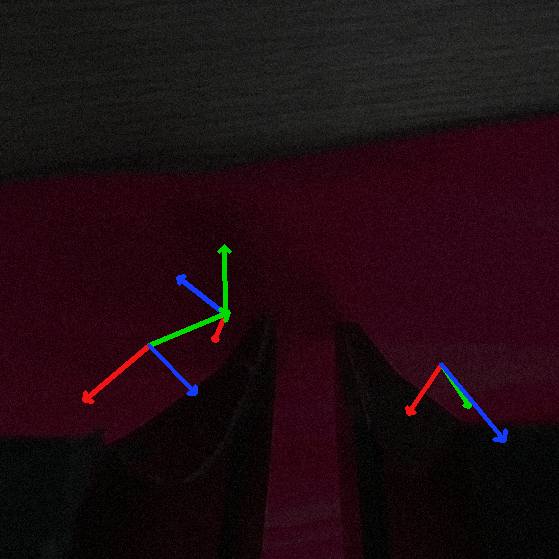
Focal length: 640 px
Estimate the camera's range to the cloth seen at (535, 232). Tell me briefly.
6.1 in from the camera.

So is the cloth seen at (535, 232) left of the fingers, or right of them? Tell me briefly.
It's right for the cloth seen at (535, 232).

